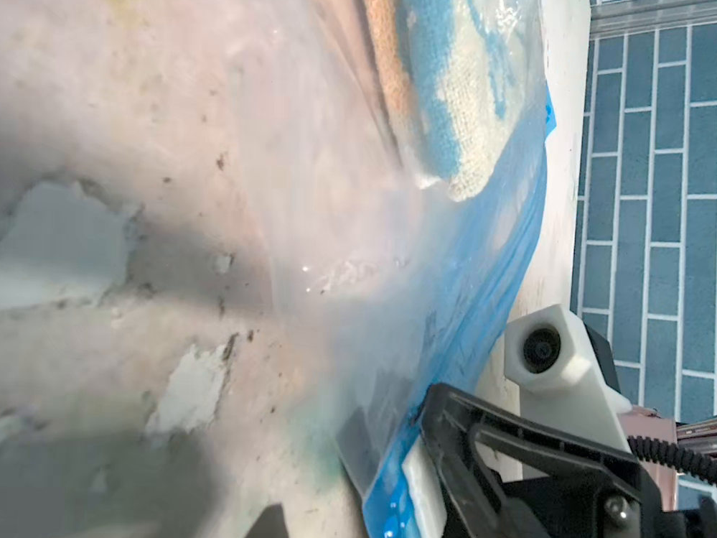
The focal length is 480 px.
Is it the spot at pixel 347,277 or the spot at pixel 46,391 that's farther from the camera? the spot at pixel 347,277
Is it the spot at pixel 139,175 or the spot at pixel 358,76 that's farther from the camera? the spot at pixel 358,76
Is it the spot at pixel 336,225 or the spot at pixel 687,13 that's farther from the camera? the spot at pixel 687,13
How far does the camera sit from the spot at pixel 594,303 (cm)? 65.0 cm from the camera.
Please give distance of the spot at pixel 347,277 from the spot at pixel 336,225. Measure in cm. Close to 1.5 cm.
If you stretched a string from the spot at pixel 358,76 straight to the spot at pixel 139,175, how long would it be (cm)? Around 7.3 cm.
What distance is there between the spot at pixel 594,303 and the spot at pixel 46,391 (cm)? Roughly 68.7 cm in a straight line.
